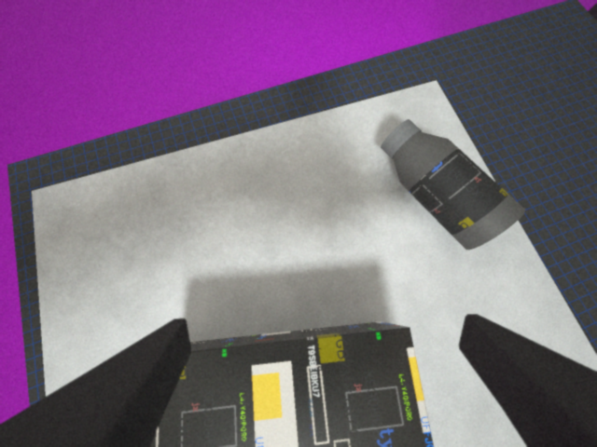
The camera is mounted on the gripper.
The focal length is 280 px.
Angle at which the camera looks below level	73 deg
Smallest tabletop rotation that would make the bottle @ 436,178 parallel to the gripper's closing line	52 deg
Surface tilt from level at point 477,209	33 deg
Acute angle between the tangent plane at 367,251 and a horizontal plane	0 deg
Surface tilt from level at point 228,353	2 deg
